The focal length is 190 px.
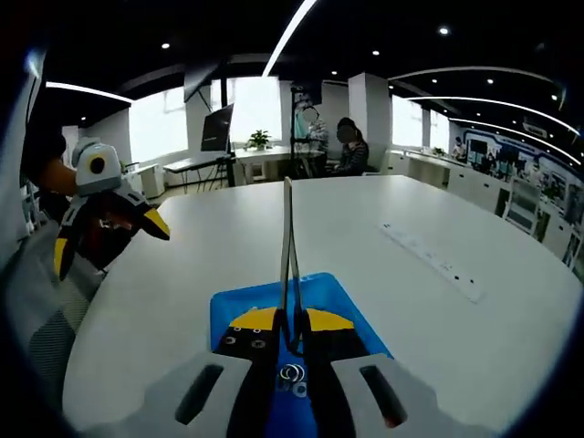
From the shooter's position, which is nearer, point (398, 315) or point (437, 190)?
point (398, 315)

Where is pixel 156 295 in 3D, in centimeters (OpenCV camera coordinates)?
(-19.5, 10.4, 21.2)

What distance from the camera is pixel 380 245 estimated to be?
32.5cm

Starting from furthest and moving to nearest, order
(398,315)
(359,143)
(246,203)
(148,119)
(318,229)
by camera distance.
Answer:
(148,119) > (359,143) > (246,203) > (318,229) > (398,315)

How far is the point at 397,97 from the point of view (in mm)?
3908

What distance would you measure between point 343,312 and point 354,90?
4816 mm

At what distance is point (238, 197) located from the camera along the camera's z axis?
60.6 cm

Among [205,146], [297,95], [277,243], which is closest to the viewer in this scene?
[277,243]

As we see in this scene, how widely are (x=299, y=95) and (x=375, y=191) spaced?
1.60 meters

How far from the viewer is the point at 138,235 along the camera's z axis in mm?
375

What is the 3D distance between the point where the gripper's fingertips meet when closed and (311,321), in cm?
3.8

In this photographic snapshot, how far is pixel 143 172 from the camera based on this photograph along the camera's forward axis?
10.130 ft

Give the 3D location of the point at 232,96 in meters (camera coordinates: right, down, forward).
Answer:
(-1.351, -2.827, 3.487)

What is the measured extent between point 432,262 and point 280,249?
268 mm

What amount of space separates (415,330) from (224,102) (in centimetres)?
109.0

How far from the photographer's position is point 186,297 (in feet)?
0.71

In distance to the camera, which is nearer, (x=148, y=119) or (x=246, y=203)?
(x=246, y=203)

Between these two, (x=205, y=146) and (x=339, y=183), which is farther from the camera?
(x=205, y=146)

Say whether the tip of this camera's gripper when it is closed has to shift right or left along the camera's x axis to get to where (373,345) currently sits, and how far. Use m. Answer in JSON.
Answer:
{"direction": "right", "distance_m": 0.058}

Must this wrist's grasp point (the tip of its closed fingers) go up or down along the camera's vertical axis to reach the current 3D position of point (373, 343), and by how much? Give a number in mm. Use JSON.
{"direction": "down", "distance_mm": 30}

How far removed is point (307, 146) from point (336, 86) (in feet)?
10.47

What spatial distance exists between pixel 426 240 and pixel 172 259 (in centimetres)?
49.4

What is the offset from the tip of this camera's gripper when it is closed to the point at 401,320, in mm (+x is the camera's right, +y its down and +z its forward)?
(121, 50, 49)

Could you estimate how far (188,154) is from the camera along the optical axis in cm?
379.3

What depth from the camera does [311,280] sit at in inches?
7.32

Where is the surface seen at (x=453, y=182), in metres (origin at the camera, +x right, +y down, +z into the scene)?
(2.007, -0.496, 1.742)

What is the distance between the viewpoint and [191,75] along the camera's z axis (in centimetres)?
73.0
